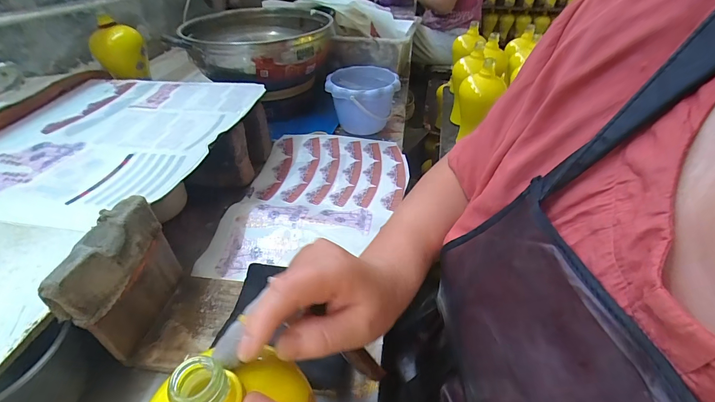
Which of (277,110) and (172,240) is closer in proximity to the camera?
(172,240)

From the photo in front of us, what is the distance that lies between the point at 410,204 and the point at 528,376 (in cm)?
19.7

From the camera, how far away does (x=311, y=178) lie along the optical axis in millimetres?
655

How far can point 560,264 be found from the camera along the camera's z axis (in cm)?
19.9

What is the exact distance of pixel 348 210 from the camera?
0.57 metres

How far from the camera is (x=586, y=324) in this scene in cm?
18.6

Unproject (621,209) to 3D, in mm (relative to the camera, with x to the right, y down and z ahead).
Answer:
(144, 4, 188)

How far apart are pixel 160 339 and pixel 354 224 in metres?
0.28

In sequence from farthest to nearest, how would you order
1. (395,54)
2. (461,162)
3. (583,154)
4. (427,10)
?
(427,10)
(395,54)
(461,162)
(583,154)

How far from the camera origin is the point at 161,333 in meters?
0.39

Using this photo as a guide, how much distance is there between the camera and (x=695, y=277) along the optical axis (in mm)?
158

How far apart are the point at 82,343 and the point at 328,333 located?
308mm

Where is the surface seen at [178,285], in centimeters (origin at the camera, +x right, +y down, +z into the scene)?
(-22.9, 10.9, 44.2)

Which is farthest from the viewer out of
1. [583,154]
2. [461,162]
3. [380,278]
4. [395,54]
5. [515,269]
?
[395,54]

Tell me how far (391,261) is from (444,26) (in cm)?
203.5

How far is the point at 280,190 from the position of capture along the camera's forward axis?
617mm

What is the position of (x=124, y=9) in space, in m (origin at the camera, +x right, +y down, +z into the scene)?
(-0.723, -0.596, 1.071)

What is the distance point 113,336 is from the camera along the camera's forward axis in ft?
1.11

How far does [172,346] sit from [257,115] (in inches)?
15.79

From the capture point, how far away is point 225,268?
484mm

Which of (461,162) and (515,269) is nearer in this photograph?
(515,269)

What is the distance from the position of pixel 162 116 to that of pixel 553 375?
0.61 meters

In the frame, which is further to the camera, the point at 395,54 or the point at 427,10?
the point at 427,10
